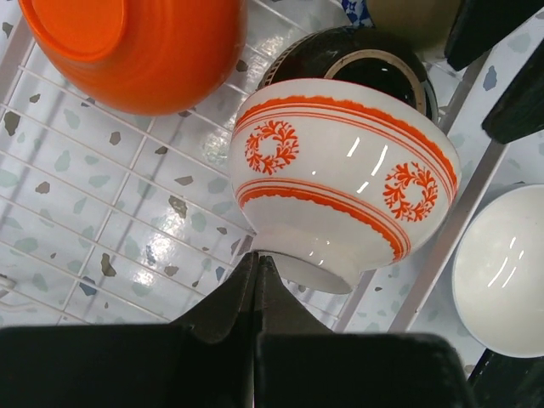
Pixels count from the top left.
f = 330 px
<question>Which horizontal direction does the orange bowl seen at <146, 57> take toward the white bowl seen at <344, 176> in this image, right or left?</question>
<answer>right</answer>
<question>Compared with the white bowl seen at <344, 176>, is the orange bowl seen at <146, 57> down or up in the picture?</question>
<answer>up</answer>
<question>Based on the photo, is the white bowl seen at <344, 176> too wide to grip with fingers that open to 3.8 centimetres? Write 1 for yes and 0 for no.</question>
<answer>1</answer>
